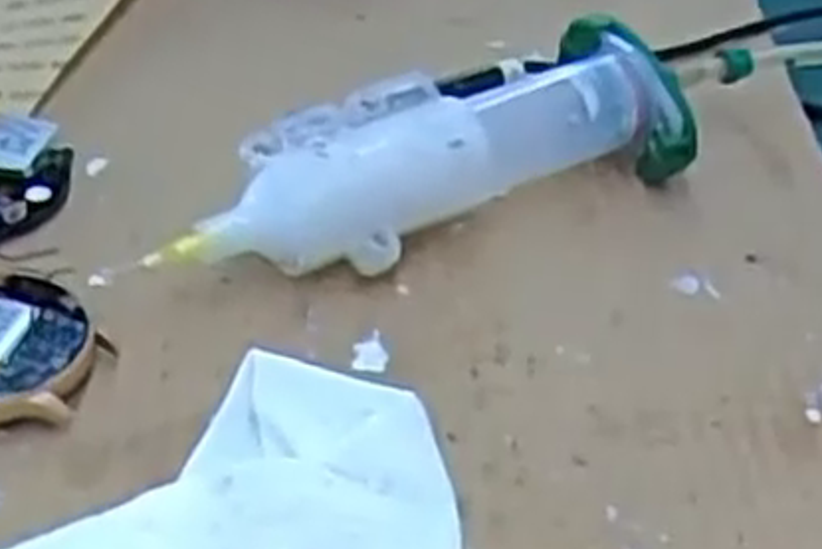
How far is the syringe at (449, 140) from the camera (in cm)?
36.8
